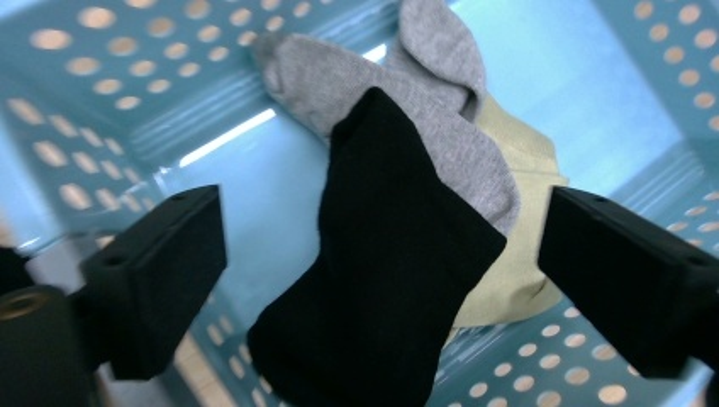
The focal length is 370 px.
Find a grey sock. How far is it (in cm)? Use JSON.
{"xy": [433, 55], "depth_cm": 18.1}
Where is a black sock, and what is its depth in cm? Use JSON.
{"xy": [348, 336], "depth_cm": 15.2}
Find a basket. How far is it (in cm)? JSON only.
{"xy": [141, 119], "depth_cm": 17.1}
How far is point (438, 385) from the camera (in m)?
0.183
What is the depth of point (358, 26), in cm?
19.7
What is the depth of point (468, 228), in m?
0.155
